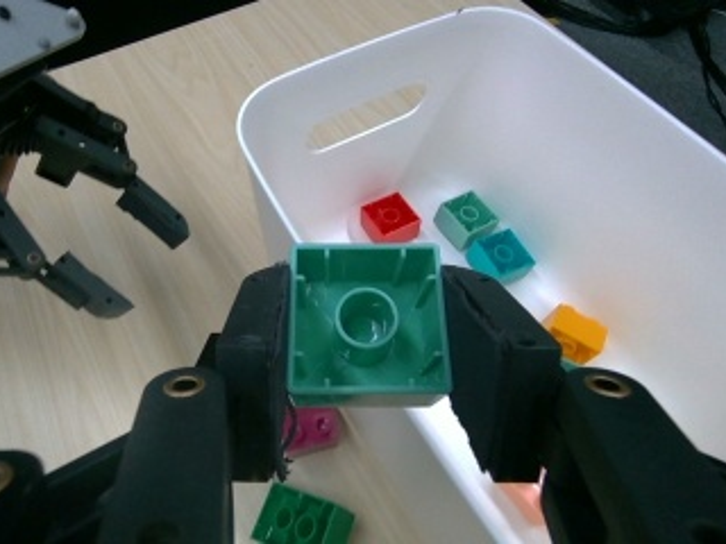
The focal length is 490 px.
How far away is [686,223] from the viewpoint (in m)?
0.255

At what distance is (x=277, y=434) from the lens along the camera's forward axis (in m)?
0.076

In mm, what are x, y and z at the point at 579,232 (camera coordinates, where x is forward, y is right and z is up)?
(315, 132, 25)

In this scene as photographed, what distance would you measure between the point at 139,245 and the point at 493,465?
33.4cm

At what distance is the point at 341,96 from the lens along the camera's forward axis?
266mm

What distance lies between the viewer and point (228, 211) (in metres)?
0.374

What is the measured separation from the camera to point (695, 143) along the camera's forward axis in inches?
9.22

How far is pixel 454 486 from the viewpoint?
0.518 feet

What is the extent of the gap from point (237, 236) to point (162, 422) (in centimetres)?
31.5

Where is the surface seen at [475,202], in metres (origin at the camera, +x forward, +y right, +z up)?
(0.363, 0.080, 0.050)

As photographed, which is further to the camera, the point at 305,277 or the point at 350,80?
the point at 350,80

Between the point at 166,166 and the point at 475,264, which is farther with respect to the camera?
the point at 166,166

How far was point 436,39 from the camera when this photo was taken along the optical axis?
274mm

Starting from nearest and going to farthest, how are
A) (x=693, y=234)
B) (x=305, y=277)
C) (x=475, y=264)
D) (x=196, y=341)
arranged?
(x=305, y=277)
(x=693, y=234)
(x=196, y=341)
(x=475, y=264)

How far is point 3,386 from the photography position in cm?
29.4

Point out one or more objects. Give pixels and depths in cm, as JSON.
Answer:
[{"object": "red block", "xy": [391, 216], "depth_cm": 35.4}, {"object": "teal block", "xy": [500, 255], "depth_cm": 34.7}, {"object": "green block", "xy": [468, 216], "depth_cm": 36.2}, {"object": "orange block", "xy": [575, 329], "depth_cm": 30.6}, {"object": "white bin", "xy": [636, 148], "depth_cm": 25.9}]

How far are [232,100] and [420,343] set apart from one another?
39.7cm

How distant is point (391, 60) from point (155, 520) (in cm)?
26.3
